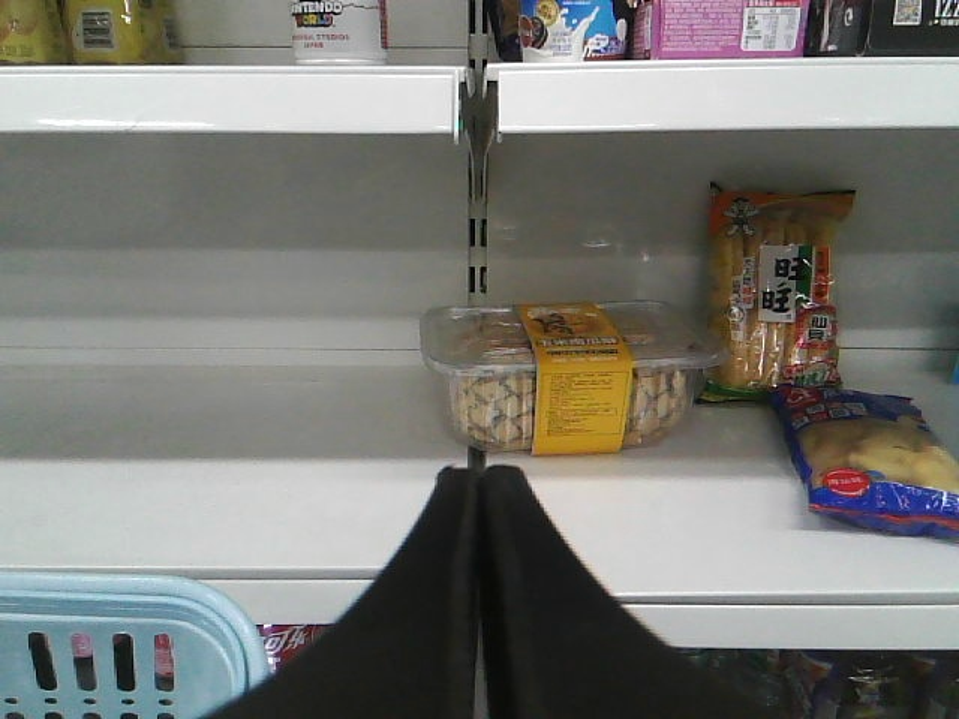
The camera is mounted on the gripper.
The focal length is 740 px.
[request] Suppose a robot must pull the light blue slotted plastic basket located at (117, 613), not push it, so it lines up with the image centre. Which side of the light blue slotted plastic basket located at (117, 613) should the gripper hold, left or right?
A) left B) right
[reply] B)
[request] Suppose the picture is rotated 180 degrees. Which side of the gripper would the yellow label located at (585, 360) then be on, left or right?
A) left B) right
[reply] A)
